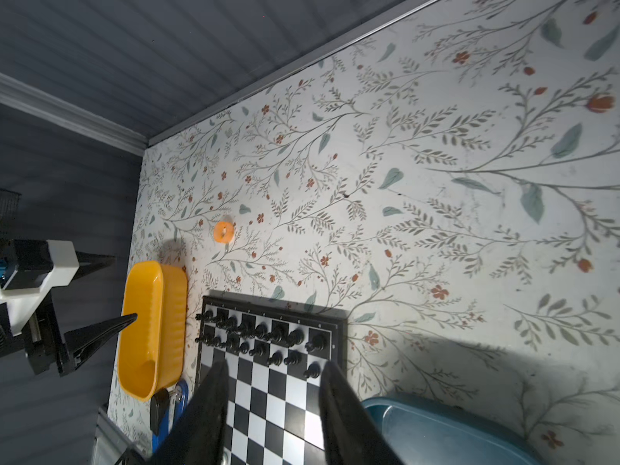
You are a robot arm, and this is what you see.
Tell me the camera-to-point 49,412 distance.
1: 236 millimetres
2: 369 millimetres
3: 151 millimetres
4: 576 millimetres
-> 4
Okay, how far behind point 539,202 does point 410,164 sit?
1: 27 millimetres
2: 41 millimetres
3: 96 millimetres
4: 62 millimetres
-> 4
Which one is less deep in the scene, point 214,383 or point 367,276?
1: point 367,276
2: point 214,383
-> 2
